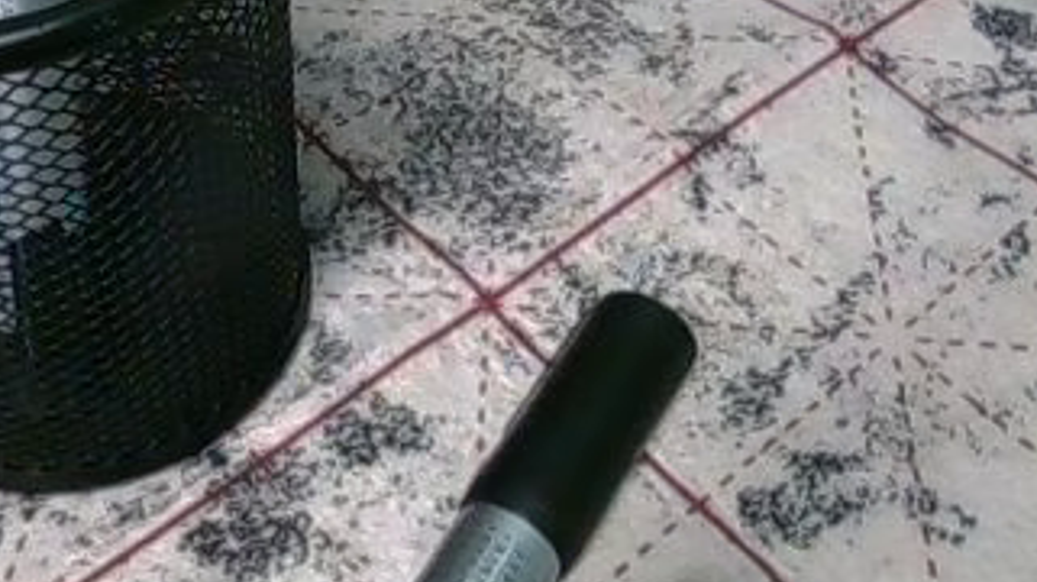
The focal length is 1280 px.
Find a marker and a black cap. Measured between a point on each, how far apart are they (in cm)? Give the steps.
Marker: pixel (537, 499), depth ≈ 18.8 cm
Black cap: pixel (596, 405), depth ≈ 19.8 cm
Difference in the image plane ≈ 1.6 cm
Depth difference = 19.8 - 18.8 = 1.0 cm
Straight-line distance = sqrt(difference in the image plane^2 + depth difference^2) = sqrt(1.6^2 + 1.0^2) = 1.9 cm
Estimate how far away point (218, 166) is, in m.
0.17
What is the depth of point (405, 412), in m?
0.22
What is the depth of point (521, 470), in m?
0.19
